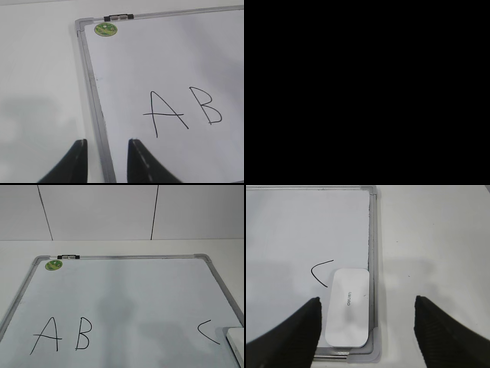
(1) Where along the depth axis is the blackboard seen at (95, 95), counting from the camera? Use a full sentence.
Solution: The blackboard seen at (95, 95) lies at roughly 39.8 centimeters from the camera.
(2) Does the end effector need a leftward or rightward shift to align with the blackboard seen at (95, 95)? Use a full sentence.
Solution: The blackboard seen at (95, 95) lies to the gripper's left.
